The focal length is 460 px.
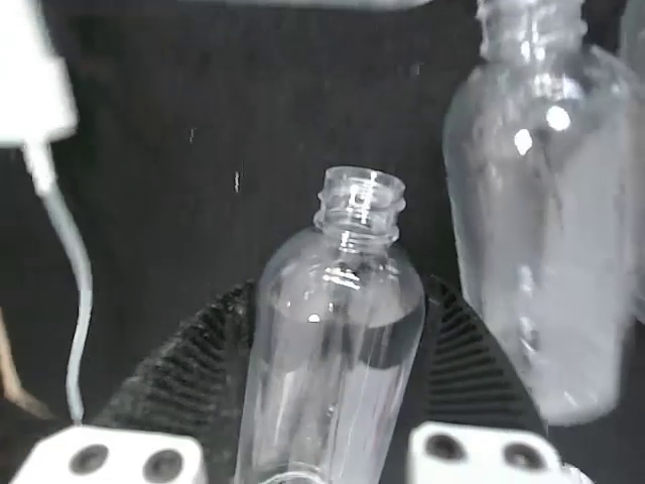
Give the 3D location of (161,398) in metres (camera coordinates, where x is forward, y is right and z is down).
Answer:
(0.089, -0.030, 0.031)

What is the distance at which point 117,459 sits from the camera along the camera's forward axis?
7.3cm

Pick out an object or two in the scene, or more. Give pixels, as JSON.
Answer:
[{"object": "clear uncapped bottle", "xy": [339, 301]}]

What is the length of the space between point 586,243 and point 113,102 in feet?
0.43

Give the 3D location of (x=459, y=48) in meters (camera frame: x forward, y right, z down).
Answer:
(0.119, 0.037, -0.049)

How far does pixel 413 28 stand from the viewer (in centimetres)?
11.8

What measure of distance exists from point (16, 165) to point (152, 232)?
4.5cm

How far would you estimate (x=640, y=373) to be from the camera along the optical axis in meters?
0.17

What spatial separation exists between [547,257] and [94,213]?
0.14 metres

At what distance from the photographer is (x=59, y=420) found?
19.6 centimetres

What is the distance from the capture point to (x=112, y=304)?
16.6 cm

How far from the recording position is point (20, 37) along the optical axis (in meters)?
0.11

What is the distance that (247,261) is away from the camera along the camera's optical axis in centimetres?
15.4

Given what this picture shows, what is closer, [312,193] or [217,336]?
[217,336]

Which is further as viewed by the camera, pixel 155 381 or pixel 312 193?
pixel 312 193

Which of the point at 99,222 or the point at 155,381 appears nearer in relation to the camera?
the point at 155,381

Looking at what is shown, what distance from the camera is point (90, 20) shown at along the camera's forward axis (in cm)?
12.2

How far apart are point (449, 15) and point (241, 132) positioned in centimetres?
6.4
